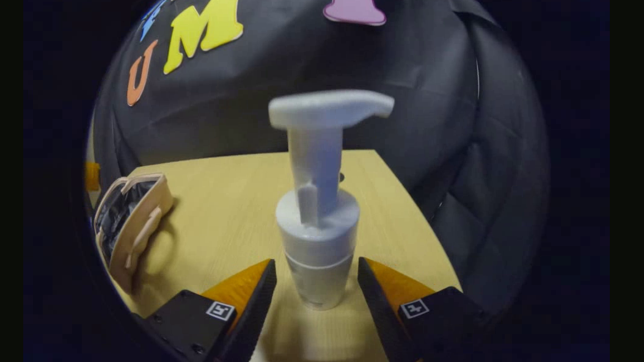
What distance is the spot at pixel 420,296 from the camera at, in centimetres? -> around 8.3 centimetres
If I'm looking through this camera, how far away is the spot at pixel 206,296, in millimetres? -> around 79 millimetres
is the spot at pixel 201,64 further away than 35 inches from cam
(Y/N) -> N
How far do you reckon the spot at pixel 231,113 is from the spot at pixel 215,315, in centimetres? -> around 63.4 centimetres
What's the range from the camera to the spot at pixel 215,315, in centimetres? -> around 5.9 centimetres
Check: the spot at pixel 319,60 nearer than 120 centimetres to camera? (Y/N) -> Y
